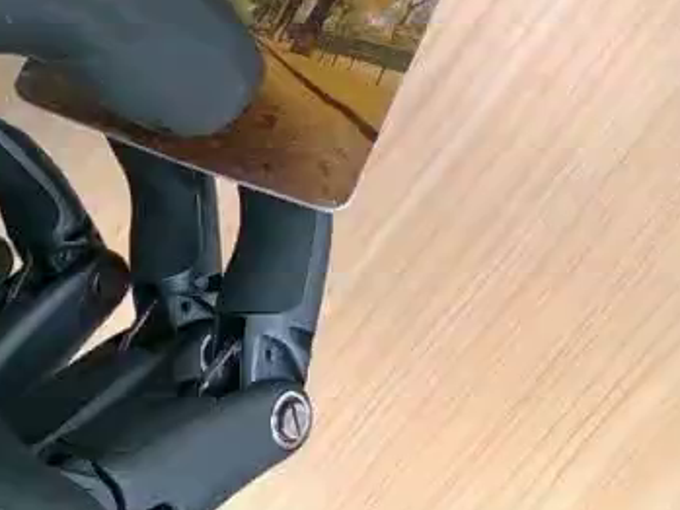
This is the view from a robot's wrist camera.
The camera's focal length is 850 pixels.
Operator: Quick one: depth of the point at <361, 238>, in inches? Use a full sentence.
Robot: Seen from the camera, the point at <361, 238> lies at a depth of 10.2 inches.
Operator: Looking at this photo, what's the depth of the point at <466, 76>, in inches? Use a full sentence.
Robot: The point at <466, 76> has a depth from the camera of 9.9 inches.
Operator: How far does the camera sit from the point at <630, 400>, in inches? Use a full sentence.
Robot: The point at <630, 400> is at a depth of 12.4 inches.
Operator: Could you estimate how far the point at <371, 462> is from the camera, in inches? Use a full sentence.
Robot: The camera depth at the point at <371, 462> is 11.3 inches.
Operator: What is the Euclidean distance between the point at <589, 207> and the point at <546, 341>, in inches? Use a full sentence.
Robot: Going straight from the point at <589, 207> to the point at <546, 341> covers 1.9 inches.
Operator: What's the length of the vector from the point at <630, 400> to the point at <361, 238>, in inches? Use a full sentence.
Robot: Going straight from the point at <630, 400> to the point at <361, 238> covers 4.9 inches.
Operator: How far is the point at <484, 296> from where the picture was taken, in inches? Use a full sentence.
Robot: The point at <484, 296> is at a depth of 11.0 inches.
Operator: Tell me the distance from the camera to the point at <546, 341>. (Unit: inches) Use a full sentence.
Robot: Relative to the camera, the point at <546, 341> sits at a depth of 11.5 inches.
